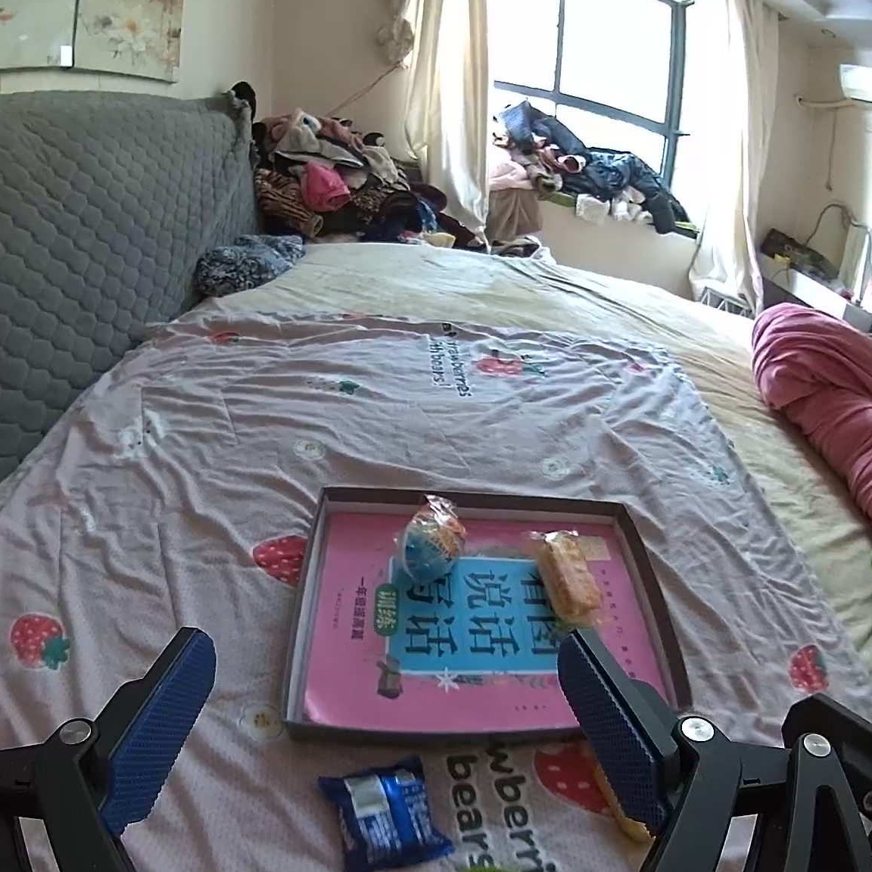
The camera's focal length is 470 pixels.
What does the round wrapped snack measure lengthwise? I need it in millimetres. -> Best guess, 71 mm.
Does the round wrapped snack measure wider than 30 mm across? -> Yep.
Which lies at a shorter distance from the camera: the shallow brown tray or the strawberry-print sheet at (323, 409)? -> the shallow brown tray
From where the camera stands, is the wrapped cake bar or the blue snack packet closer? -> Pretty sure it's the blue snack packet.
